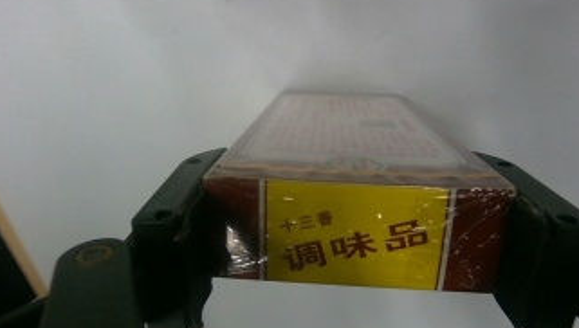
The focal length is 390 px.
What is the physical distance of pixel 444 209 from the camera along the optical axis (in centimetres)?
7.3

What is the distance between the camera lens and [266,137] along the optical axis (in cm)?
10.5

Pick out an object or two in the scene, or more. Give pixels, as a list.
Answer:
- box (356, 137)

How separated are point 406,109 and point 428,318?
0.13 metres

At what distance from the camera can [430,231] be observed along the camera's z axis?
7.4 centimetres

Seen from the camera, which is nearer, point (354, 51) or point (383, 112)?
point (383, 112)

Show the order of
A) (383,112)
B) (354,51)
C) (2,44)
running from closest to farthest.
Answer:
(383,112) → (354,51) → (2,44)

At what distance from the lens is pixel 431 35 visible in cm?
17.6

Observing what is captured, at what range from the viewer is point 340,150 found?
9.0 cm

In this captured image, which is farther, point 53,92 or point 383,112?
point 53,92

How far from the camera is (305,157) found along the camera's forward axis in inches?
3.36

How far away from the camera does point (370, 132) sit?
114 mm

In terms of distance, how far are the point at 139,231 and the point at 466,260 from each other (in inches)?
2.44

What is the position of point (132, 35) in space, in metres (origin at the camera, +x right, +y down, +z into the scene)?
(-0.077, -0.064, 0.194)

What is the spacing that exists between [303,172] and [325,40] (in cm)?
12.2

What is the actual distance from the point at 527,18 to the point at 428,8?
0.144 feet

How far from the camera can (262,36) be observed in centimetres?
18.7

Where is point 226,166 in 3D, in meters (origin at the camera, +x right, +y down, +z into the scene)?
(-0.013, 0.001, 0.081)
